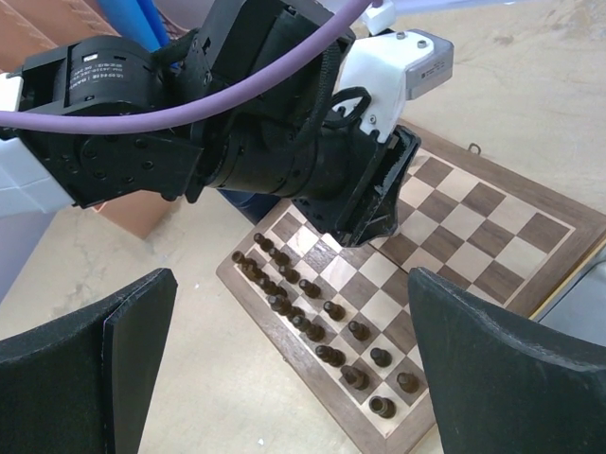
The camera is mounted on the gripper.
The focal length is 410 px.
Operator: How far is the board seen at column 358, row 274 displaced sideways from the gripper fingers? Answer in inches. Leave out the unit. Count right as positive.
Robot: +2.6
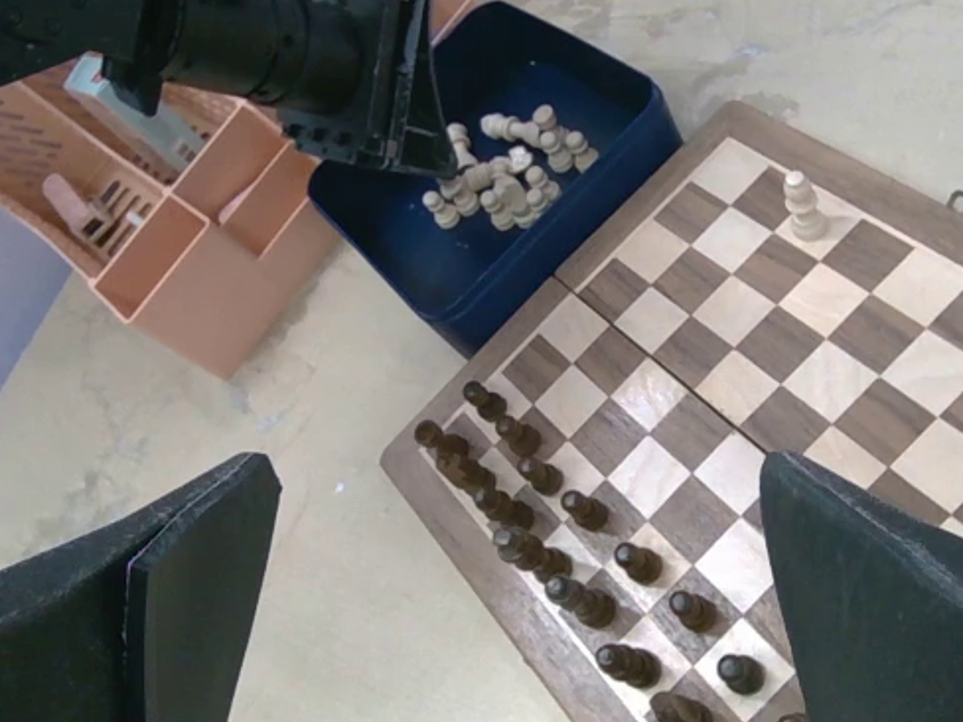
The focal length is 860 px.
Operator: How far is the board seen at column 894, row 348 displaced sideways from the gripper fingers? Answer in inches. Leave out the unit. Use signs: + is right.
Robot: +6.5
